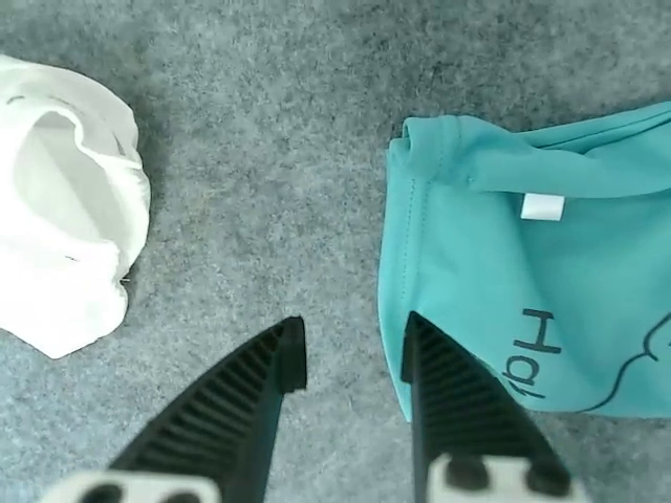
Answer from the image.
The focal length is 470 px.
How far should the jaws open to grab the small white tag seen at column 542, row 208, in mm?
Approximately 11 mm.
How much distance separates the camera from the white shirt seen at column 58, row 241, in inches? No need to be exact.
Its depth is about 7 in.
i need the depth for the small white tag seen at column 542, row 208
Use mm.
Depth: 192 mm.
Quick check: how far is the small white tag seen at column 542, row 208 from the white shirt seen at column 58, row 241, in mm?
Straight line: 191 mm.
